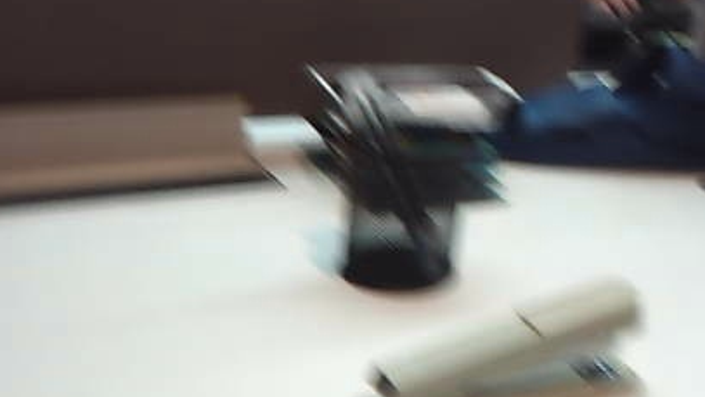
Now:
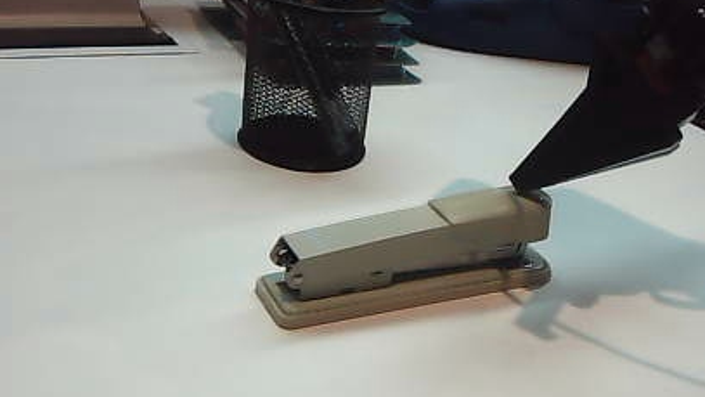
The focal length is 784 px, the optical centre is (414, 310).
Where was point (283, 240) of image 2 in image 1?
[377, 367]
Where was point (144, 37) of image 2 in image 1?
[250, 181]
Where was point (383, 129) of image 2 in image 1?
[474, 251]
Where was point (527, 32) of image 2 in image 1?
[609, 147]
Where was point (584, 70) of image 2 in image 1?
[668, 177]
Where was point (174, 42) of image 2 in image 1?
[278, 181]
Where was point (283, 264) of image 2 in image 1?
[379, 390]
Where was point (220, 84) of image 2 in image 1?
[322, 220]
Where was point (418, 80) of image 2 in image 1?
[505, 202]
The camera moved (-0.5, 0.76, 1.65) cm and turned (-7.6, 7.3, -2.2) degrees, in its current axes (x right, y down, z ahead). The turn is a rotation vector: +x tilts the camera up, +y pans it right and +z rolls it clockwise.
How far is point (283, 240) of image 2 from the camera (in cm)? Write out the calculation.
Same point in image 1: (377, 367)
Lens distortion: small
With the camera's turn undone = (377, 367) rotated by (7.6, -7.3, 2.2) degrees = (275, 259)
Shift in y = 259 - 240 = 19 px
Pixels from centre = 259 - 310 = -51 px
Depth = (focal length · move down - pixels from centre · move ahead) / shift = (784 · 0.76 - (-51) · 1.65) / 19 = (595.84 - (-84.15)) / 19 = 679.99 / 19 = 35.8 cm
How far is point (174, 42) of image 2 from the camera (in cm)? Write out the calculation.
Same point in image 1: (278, 181)
Lens distortion: small
With the camera's turn undone = (278, 181) rotated by (7.6, -7.3, 2.2) degrees = (173, 58)
Shift in y = 58 - 42 = 16 px
Pixels from centre = 58 - 310 = -252 px
Depth = (focal length · move down - pixels from centre · move ahead) / shift = (784 · 0.76 - (-252) · 1.65) / 16 = (595.84 - (-415.8)) / 16 = 1011.64 / 16 = 63.2 cm
